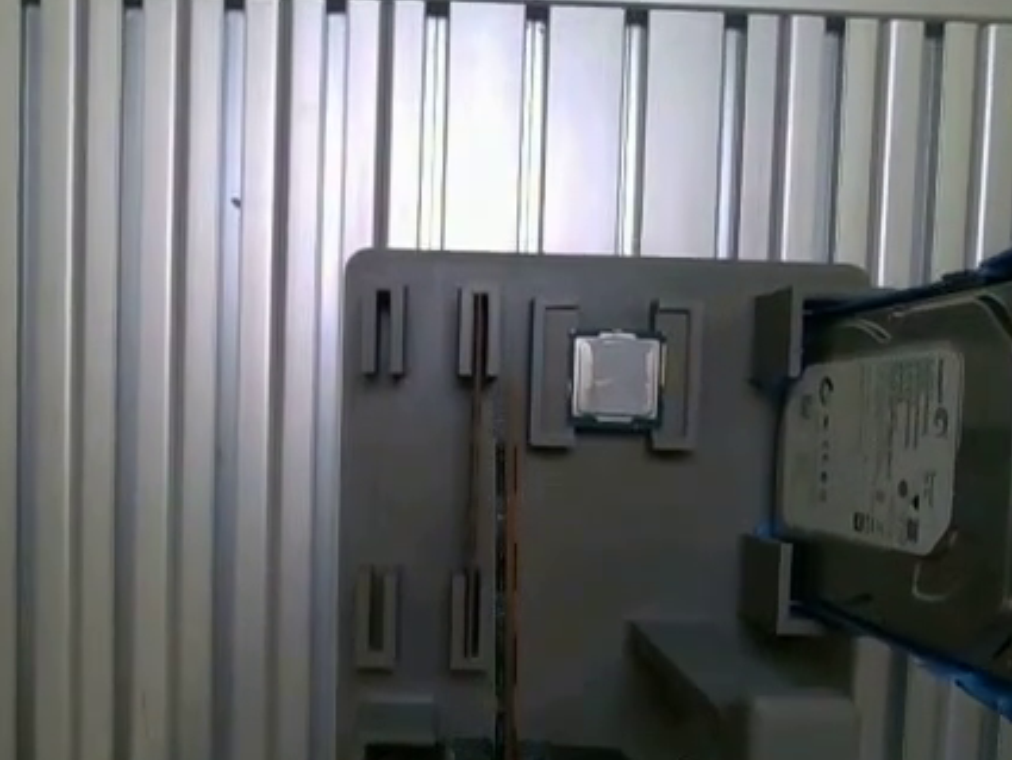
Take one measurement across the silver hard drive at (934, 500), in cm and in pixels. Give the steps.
Real span: about 10.3 cm
Edge pixels: (925, 654), (948, 288)
Apparent span = sqrt((948 - 925)^2 + (654 - 288)^2) = 367 px
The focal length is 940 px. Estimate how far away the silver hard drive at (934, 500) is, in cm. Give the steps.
Depth = focal length * real span / apparent span = 940 * 10.3 / 367 = 26.4 cm
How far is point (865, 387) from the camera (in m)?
0.30
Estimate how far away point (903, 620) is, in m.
0.27
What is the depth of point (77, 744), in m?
0.38
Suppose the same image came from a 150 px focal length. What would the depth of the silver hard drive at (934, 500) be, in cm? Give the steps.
Depth = focal length * real span / apparent span = 150 * 10.3 / 367 = 4.2 cm
